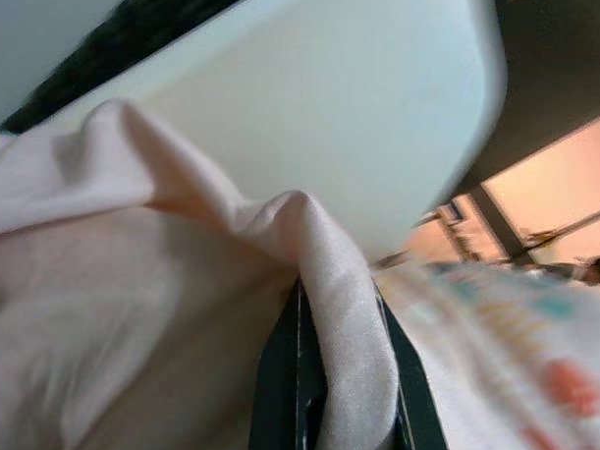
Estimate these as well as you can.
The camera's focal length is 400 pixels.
> how far is it point 381,401 to point 193,180
Give it in meters. Format: JSON
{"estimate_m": 0.084}
> From the camera's point of view, which is nearer: point 235,45 or point 331,399? Format: JSON
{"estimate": "point 331,399"}
> What depth would a depth sensor at the camera report for point 381,401 (meters)? Format: JSON
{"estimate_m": 0.063}
> How far apart are point 6,404 and point 235,45 in real space, point to point (meters)? Format: JSON
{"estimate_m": 0.184}
> From where the camera stands, is point 157,209 or point 6,404 closer? Format: JSON
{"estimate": "point 6,404"}
